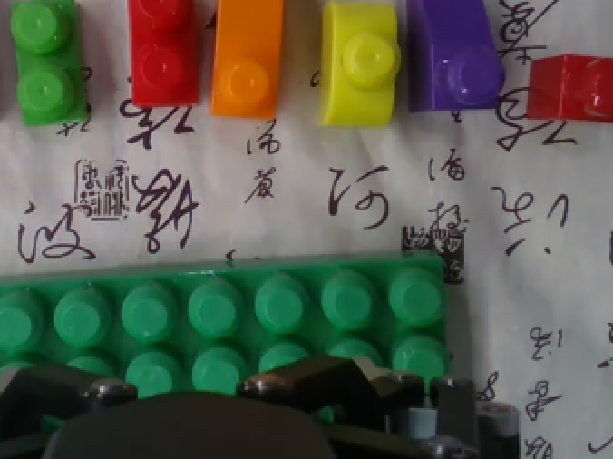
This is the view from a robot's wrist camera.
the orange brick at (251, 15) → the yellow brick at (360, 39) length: 5 centimeters
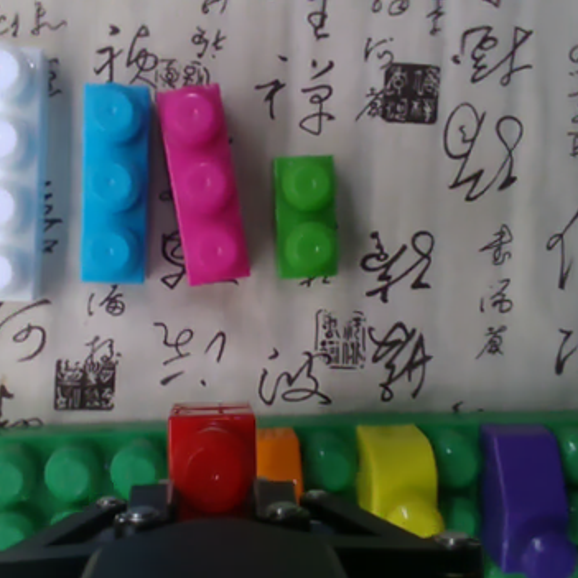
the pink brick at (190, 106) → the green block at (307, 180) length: 7 centimeters
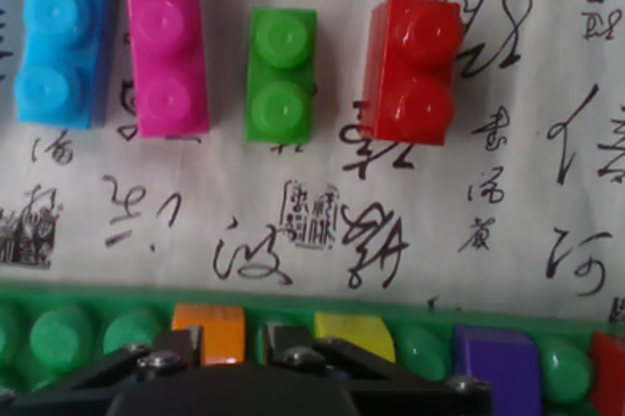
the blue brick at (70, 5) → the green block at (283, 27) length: 9 centimeters
